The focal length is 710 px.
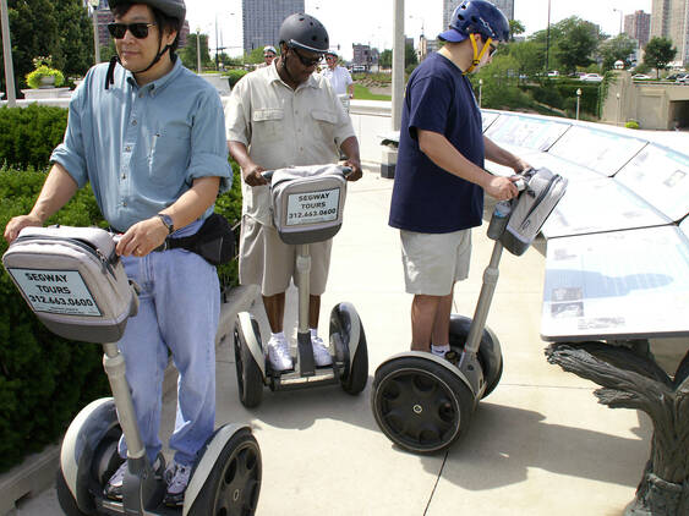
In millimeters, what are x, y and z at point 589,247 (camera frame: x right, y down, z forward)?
(1355, -58, 3931)

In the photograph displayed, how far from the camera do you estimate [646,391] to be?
8.79ft

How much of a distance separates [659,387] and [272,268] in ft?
7.26

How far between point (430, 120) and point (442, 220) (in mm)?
519

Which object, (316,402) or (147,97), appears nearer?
(147,97)

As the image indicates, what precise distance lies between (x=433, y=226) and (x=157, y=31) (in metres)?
1.69

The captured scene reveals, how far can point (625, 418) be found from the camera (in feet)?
12.8

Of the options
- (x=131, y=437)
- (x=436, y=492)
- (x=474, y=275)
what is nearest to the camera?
(x=131, y=437)

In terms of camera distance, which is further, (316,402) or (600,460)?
(316,402)

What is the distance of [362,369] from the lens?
4.07 metres

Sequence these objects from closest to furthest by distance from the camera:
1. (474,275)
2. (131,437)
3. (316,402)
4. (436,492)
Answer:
(131,437) < (436,492) < (316,402) < (474,275)

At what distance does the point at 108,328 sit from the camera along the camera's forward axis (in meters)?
2.10

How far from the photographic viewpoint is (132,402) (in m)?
2.52

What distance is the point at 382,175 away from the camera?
12.1 metres

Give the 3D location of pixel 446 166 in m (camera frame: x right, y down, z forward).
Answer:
(0.47, -0.42, 3.31)

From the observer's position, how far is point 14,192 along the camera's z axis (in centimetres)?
479

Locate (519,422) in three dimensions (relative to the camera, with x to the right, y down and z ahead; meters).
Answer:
(0.95, 0.89, 3.86)

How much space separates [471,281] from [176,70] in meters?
4.52

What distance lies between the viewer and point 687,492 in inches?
108

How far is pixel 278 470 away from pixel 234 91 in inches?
82.5

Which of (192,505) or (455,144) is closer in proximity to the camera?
(192,505)

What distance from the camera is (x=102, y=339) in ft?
7.00

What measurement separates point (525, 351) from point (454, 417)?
168cm
